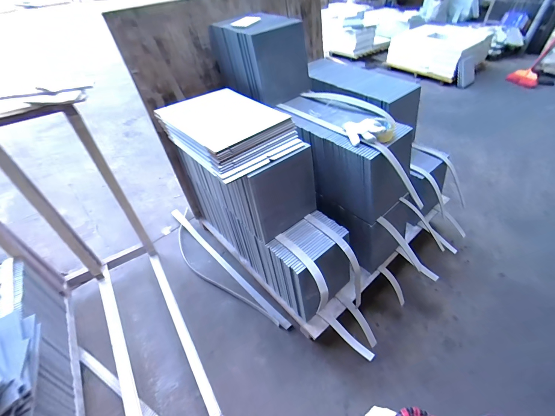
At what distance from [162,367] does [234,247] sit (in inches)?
24.97

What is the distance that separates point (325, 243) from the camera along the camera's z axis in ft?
3.623

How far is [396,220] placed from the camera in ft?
4.613

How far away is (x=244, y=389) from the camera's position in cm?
114.2

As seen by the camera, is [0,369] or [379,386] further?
[379,386]

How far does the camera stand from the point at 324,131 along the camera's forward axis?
1140mm

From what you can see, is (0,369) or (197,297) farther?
(197,297)

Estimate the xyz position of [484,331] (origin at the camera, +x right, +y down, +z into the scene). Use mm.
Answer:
(957, 571, 1251)

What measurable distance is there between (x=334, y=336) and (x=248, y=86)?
1266 mm

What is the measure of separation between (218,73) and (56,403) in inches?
59.97

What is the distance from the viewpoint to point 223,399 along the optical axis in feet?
3.647

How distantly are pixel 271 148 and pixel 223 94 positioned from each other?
470mm

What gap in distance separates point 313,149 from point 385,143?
291 mm

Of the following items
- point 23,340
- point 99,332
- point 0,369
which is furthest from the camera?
point 99,332

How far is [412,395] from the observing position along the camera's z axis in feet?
3.772

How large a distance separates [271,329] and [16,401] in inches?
35.43

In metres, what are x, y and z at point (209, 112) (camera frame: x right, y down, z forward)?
(-0.295, -0.411, 1.169)

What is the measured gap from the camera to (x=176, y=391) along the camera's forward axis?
116.1cm

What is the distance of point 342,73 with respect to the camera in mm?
1860

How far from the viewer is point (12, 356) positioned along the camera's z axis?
0.788 meters

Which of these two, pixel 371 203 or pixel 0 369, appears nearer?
pixel 0 369

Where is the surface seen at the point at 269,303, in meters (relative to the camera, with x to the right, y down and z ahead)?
(-0.039, 0.503, 1.429)

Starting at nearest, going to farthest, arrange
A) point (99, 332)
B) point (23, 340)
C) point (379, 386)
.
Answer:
point (23, 340), point (379, 386), point (99, 332)
